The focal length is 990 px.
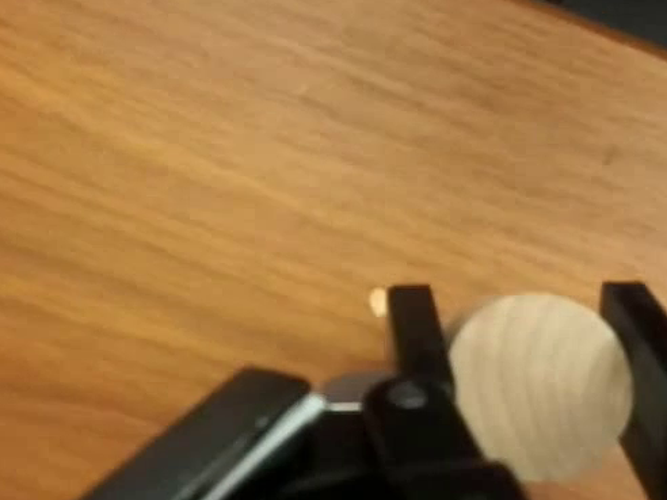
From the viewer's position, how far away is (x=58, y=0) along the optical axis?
22.6cm

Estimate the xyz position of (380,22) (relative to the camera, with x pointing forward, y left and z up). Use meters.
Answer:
(0.226, -0.011, 0.052)

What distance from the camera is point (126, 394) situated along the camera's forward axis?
21.6 centimetres

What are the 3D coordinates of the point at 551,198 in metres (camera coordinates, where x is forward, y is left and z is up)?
(0.222, -0.049, 0.012)

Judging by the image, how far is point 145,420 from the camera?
215 millimetres

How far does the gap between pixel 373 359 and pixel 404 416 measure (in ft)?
0.31

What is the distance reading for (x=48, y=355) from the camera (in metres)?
0.22

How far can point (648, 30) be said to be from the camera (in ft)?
1.95

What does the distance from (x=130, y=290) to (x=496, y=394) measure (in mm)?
90

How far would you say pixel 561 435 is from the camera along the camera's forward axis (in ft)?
0.54

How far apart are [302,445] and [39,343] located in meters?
0.11

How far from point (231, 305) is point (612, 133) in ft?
0.31

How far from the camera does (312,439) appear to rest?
0.12 meters

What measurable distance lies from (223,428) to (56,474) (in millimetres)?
110

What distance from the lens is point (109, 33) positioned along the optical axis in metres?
0.23

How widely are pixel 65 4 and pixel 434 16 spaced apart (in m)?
0.08

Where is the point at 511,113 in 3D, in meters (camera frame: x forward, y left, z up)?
(0.224, -0.041, 0.031)

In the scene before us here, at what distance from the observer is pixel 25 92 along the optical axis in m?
0.22
